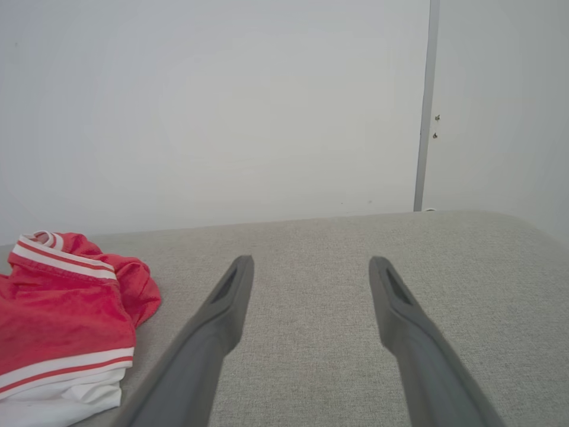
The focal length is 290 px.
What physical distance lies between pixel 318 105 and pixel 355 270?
370mm

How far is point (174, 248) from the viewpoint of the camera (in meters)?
0.432

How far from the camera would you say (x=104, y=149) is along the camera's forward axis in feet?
2.069

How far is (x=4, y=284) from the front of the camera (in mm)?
248

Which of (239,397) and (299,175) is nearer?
(239,397)

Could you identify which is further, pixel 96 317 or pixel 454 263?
pixel 454 263

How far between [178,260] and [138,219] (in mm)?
358

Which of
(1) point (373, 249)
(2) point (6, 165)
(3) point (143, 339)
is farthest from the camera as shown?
(2) point (6, 165)

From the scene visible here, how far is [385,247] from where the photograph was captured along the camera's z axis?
371mm

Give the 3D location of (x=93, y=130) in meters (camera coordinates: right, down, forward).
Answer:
(-0.384, -0.167, 0.615)

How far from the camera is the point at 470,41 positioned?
0.537m

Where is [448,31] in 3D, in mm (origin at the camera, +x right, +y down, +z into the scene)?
(314, -350, 532)

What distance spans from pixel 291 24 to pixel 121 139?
0.405 meters

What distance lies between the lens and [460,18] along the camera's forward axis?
522 mm

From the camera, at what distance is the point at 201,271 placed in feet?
1.186

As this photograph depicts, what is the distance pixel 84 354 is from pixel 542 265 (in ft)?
1.516

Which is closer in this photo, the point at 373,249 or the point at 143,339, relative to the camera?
the point at 143,339

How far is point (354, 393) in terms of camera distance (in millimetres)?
210

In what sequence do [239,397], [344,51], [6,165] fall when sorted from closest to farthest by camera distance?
[239,397], [344,51], [6,165]

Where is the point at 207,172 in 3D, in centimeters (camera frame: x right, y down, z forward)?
(-16.3, -8.8, 64.2)

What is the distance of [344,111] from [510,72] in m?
0.355

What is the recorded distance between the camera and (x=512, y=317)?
0.249m

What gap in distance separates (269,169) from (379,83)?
27.7 centimetres
